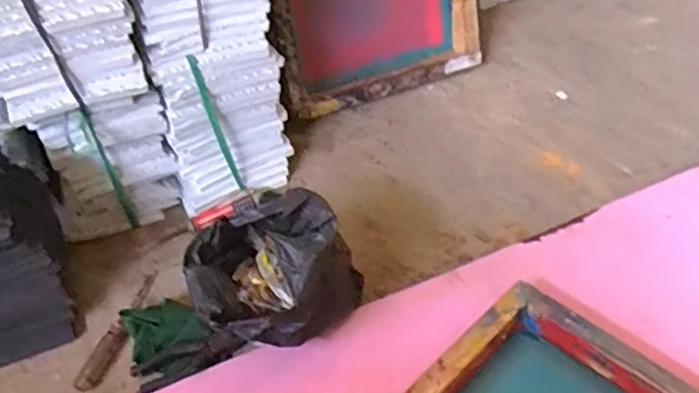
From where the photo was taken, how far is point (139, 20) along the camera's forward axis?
2.322 feet

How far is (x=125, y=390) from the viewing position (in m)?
0.725

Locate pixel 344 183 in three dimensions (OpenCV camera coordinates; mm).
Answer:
(-8, -20, 937)

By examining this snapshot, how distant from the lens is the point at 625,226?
83.5 centimetres

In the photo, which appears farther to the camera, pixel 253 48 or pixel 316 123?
pixel 316 123

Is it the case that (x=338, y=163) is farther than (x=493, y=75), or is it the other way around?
(x=493, y=75)

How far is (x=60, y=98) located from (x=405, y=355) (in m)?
0.484

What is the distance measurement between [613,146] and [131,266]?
2.340ft

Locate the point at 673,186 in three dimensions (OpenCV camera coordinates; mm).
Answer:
(453, -14, 885)

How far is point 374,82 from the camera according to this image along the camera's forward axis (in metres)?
1.047

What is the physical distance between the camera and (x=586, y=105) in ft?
3.312

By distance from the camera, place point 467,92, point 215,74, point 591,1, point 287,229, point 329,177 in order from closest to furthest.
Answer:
1. point 287,229
2. point 215,74
3. point 329,177
4. point 467,92
5. point 591,1

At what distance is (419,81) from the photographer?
1063mm

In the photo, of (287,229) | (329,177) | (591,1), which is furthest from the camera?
(591,1)

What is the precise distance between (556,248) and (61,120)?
2.040 ft

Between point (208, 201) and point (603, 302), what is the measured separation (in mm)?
533

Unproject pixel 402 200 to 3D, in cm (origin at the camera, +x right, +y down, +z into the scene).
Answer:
(7.6, 0.6, 91.6)

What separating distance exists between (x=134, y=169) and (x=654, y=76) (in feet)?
2.692

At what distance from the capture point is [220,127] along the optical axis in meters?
0.851

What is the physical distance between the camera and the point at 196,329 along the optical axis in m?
0.748

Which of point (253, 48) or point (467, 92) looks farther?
point (467, 92)

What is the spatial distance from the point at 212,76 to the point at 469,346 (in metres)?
0.449

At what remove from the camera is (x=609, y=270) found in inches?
30.96
